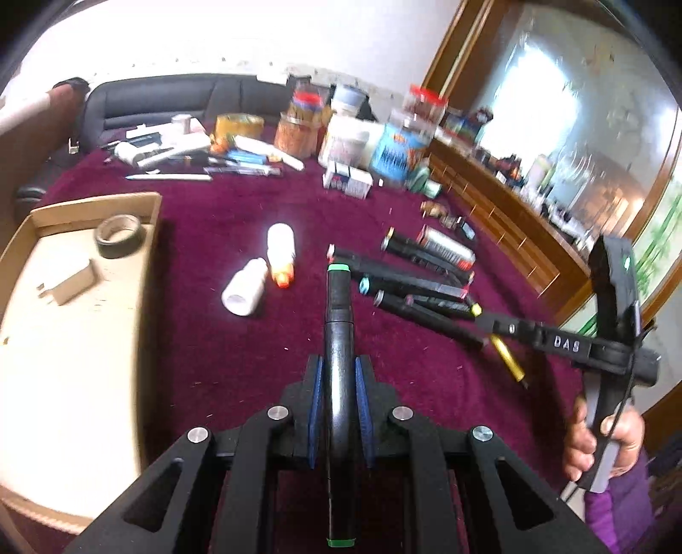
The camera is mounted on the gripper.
What are the camera-frame x, y, z coordinates of the tape roll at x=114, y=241, in cm? The axes are x right, y down, z forward.
[-21.2, -5.0, 18.0]
What is the camera-relative position of the white bottle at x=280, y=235, in cm, with the axes x right, y down, z forward?
[-5.7, -5.9, 25.6]
